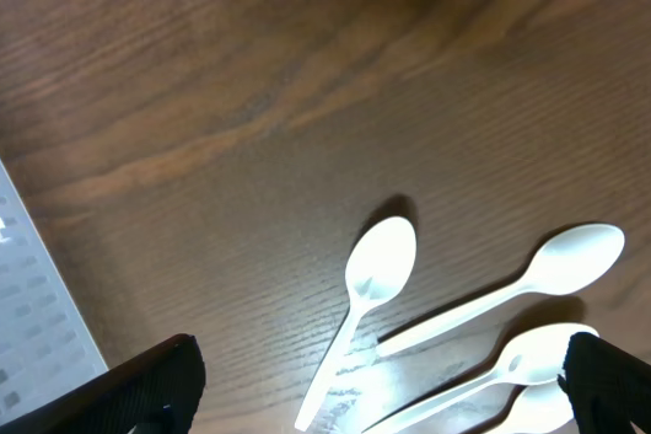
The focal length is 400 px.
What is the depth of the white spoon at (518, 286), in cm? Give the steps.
True span ≈ 16.9 cm
Endpoints: (381, 355), (623, 234)
Span in pixels = √((623 − 381)² + (355 − 234)²) = 271 px
Distance from the camera = focal length × true span ÷ span in pixels = 400 × 16.9 ÷ 271 = 24.9 cm
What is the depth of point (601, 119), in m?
0.230
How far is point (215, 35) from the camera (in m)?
0.236
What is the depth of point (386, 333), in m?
0.263
